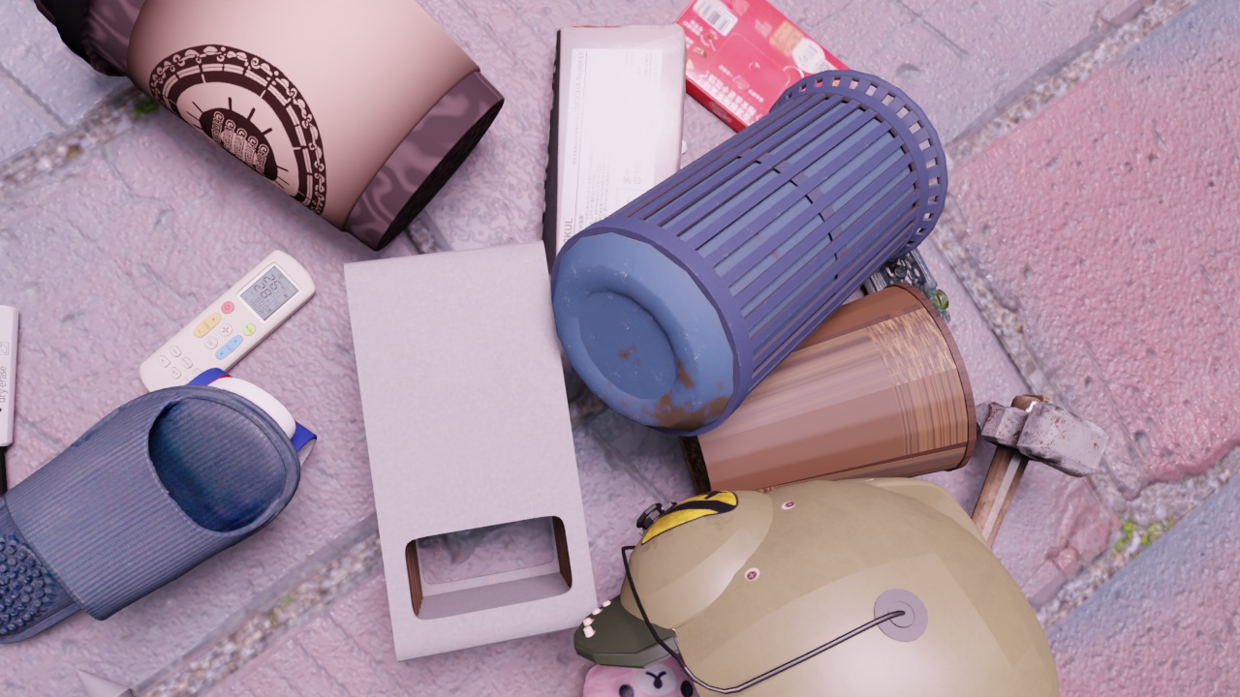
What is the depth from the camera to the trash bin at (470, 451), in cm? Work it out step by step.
Edge pixels: (443, 252), (499, 643)
Real size across the line of sight ≈ 25.0 cm
Size in pixels = sqrt((499 - 443)^2 + (643 - 252)^2) = 395 px
Focal length ≈ 890 px
Depth = focal length * real size / size in pixels = 890 * 25.0 / 395 = 56.3 cm
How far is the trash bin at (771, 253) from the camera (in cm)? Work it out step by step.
Edge pixels: (577, 375), (934, 128)
Real size across the line of sight ≈ 26.3 cm
Size in pixels = sqrt((934 - 577)^2 + (375 - 128)^2) = 434 px
Depth = focal length * real size / size in pixels = 890 * 26.3 / 434 = 53.9 cm
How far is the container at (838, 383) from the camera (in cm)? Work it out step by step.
Edge pixels: (682, 439), (972, 390)
Real size across the line of sight ≈ 19.8 cm
Size in pixels = sqrt((972 - 682)^2 + (439 - 390)^2) = 294 px
Depth = focal length * real size / size in pixels = 890 * 19.8 / 294 = 59.9 cm
